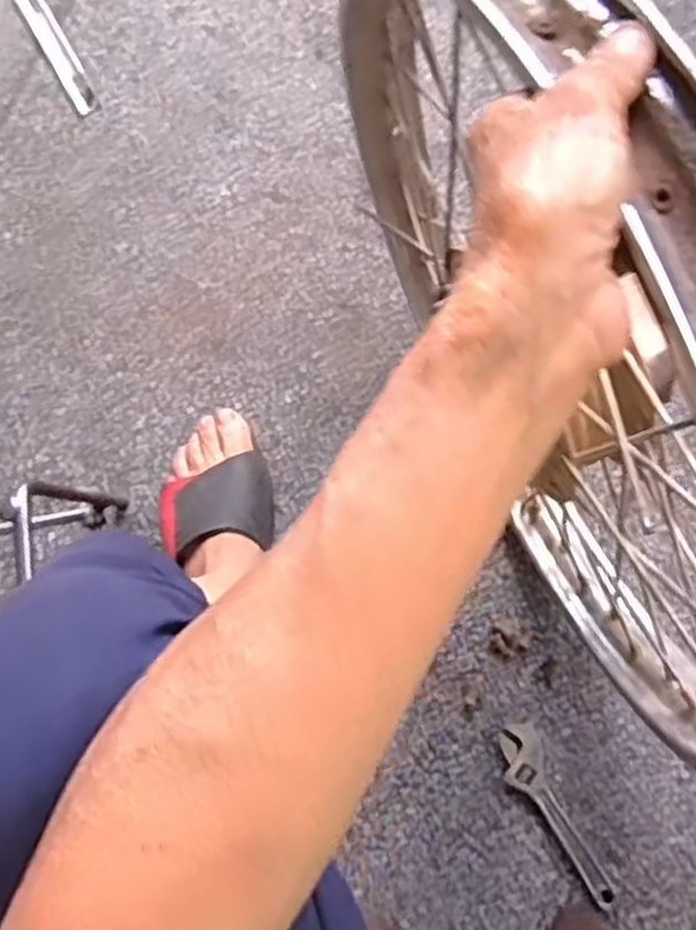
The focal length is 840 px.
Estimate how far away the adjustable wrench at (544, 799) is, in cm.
62.7
